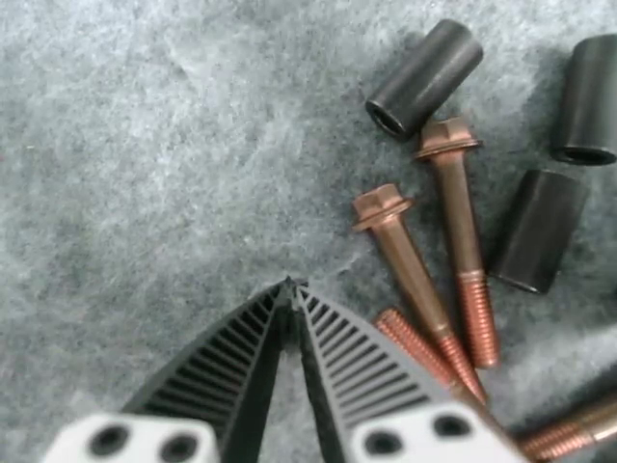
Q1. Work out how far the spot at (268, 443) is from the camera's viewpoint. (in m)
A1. 0.136 metres.

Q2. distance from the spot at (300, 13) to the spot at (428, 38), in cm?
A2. 4.4 centimetres.

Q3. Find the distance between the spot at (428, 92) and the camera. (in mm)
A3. 125 millimetres.

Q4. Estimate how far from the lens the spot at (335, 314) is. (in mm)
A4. 110 millimetres.

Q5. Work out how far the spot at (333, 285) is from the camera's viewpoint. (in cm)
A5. 13.7 centimetres.

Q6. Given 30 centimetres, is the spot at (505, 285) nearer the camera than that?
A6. Yes.

